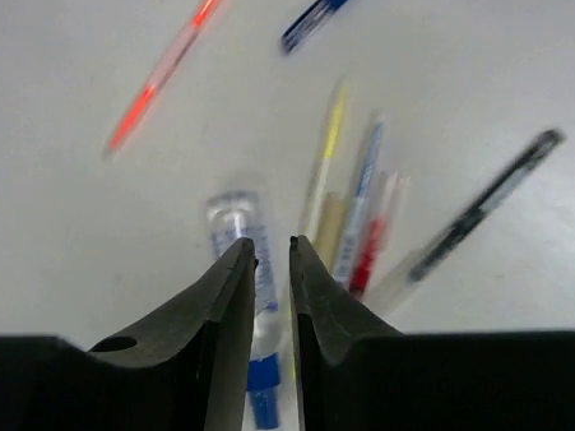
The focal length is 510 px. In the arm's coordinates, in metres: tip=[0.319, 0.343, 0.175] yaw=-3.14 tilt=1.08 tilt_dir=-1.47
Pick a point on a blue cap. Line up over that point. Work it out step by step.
Blue cap: at (264, 370)
Going straight down, the gripper lands at: (330, 265)
Gap right in the image ~ -0.038 m
Gap up in the image ~ -0.058 m
Image right, in the arm's axes = (cos(yaw), sin(yaw)) = (cos(-3.14), sin(-3.14)) = (-1.000, -0.002)
Image up, in the arm's axes = (-sin(yaw), cos(yaw)) = (0.002, -1.000)
Move = gap right * image right + gap up * image up = -0.038 * (-1.000, -0.002) + (-0.058) * (0.002, -1.000) = (0.038, 0.058) m
New position = tip + move = (0.319, 0.343) + (0.038, 0.058) = (0.357, 0.401) m
Length of the move = sqrt(0.038**2 + 0.058**2) = 0.069 m
Lined up already (within 0.02 m)? 0.069 >= 0.02, so no
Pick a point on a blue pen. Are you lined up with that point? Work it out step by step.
Blue pen: at (332, 0)
Going straight down, the gripper lands at: (330, 265)
Gap right in the image ~ 0.007 m
Gap up in the image ~ 0.156 m
Image right, in the arm's axes = (cos(yaw), sin(yaw)) = (cos(-3.14), sin(-3.14)) = (-1.000, -0.002)
Image up, in the arm's axes = (-sin(yaw), cos(yaw)) = (0.002, -1.000)
Move = gap right * image right + gap up * image up = 0.007 * (-1.000, -0.002) + 0.156 * (0.002, -1.000) = (-0.007, -0.156) m
New position = tip + move = (0.319, 0.343) + (-0.007, -0.156) = (0.312, 0.187) m
Length of the move = sqrt((-0.007)**2 + (-0.156)**2) = 0.156 m
Lined up (within 0.02 m)? 0.156 >= 0.02, so no
